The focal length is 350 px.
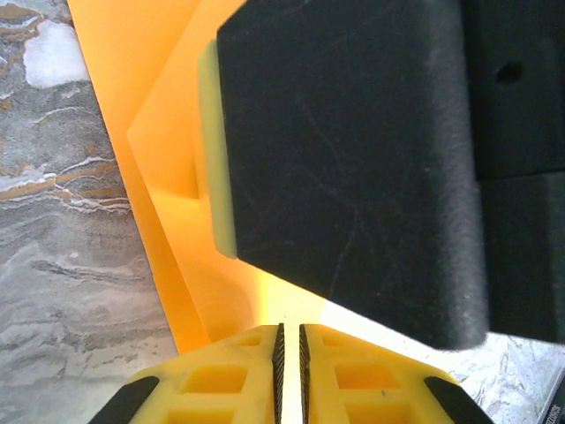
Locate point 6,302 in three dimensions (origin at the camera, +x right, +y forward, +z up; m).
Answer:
(-0.065, 0.080, -0.021)

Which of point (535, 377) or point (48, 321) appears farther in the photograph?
point (535, 377)

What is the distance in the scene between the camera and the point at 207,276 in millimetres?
100

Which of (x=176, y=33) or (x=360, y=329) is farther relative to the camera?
(x=360, y=329)

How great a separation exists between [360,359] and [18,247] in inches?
3.26

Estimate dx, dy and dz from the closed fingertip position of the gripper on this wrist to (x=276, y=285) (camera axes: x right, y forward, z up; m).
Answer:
(-0.005, 0.023, 0.011)

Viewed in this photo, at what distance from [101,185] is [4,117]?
0.026 metres

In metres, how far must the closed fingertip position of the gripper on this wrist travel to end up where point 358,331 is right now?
0.074

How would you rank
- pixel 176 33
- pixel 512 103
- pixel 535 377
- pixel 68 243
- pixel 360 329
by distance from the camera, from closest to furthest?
pixel 512 103
pixel 68 243
pixel 176 33
pixel 360 329
pixel 535 377

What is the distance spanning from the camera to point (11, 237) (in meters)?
0.081

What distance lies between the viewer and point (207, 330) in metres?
0.103

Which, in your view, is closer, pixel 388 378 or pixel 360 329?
pixel 388 378

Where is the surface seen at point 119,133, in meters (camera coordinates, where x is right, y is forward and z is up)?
(-0.047, 0.097, 0.022)

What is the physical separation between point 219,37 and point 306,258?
0.038m

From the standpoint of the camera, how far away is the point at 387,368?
0.222ft

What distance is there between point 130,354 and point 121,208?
0.041 meters

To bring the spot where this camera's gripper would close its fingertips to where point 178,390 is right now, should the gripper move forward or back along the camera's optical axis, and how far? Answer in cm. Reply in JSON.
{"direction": "back", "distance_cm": 3.3}

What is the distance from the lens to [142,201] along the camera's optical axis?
0.100 m

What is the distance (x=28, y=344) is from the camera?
0.267 feet

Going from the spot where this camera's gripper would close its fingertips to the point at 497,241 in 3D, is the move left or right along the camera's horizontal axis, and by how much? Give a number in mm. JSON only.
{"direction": "right", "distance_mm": 25}

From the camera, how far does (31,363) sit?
0.082 m

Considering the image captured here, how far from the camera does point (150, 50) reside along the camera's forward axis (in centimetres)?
10.2

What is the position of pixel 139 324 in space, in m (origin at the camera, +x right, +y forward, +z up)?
(-0.042, 0.098, -0.032)

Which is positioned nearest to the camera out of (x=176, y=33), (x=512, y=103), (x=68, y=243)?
(x=512, y=103)

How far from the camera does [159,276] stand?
102 millimetres

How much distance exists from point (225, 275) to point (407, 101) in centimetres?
7.7
